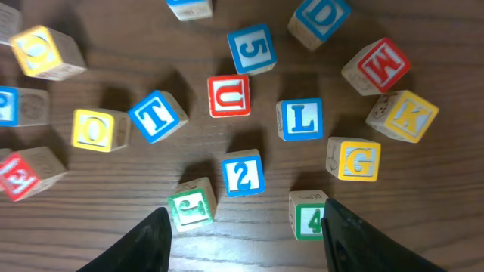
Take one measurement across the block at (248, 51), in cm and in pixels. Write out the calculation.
Actual span ≈ 3.0 cm
Endpoints: (233, 56), (272, 45)
Span in the image = √((272 − 233)² + (56 − 45)²) = 41 px
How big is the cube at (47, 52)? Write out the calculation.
Actual span ≈ 4.3 cm
Endpoints: (36, 27), (59, 80)
Span in the image = √((59 − 36)² + (80 − 27)²) = 58 px
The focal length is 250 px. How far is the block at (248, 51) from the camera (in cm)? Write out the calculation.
Distance = focal length × actual span ÷ span in the image = 250 × 3.0 ÷ 41 = 18.3 cm
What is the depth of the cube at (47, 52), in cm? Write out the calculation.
Distance = focal length × actual span ÷ span in the image = 250 × 4.3 ÷ 58 = 18.5 cm
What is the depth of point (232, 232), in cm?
22.5
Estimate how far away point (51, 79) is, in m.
0.205
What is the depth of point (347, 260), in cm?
7.9
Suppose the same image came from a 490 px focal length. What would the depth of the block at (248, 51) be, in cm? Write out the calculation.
Distance = focal length × actual span ÷ span in the image = 490 × 3.0 ÷ 41 = 35.9 cm
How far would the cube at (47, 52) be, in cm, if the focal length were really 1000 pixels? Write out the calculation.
Distance = focal length × actual span ÷ span in the image = 1000 × 4.3 ÷ 58 = 74.1 cm
